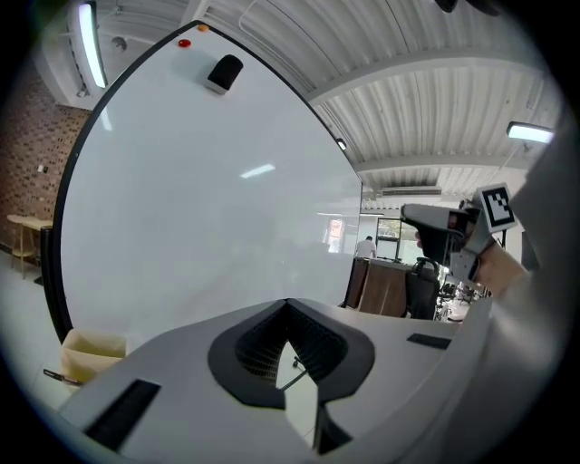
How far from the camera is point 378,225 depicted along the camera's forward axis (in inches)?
171.38

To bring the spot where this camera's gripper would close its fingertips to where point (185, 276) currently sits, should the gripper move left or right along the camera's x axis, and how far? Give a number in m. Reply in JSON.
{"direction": "left", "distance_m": 0.195}

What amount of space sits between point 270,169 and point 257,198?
0.09m

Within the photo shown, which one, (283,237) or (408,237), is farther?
(408,237)

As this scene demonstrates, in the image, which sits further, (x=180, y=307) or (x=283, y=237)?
(x=283, y=237)

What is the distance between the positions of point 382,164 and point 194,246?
3049 mm

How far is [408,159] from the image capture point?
6.057 ft

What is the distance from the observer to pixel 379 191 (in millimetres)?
3198

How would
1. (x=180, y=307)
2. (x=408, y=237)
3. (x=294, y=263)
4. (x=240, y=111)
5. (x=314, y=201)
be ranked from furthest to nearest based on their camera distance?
(x=408, y=237)
(x=314, y=201)
(x=294, y=263)
(x=240, y=111)
(x=180, y=307)

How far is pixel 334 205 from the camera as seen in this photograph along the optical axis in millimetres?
607

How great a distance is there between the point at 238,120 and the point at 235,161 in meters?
0.10

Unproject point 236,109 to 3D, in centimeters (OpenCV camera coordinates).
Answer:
(-11.8, -27.0, 23.4)

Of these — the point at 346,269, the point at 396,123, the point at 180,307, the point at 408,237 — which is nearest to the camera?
the point at 180,307

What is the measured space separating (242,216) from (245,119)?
0.740 ft

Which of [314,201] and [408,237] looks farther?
[408,237]

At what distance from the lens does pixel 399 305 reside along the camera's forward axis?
1.55 metres

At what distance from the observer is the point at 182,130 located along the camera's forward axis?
0.17 metres

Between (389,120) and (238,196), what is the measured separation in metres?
2.33

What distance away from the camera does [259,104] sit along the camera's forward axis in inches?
10.75

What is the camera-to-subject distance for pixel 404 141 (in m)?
1.58

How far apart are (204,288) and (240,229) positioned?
141 mm

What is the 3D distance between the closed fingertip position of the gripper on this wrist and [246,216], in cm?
22.4

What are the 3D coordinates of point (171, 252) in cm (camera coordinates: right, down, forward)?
(-19.8, 3.7, 18.8)

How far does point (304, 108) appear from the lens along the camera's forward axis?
403 mm

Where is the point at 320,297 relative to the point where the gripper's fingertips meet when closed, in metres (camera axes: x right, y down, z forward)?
(0.136, 0.260, 0.480)

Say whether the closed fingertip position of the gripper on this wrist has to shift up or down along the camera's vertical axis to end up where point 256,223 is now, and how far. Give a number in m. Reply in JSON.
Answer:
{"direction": "up", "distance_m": 0.070}

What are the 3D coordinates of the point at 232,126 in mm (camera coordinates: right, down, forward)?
(-120, -221, 237)
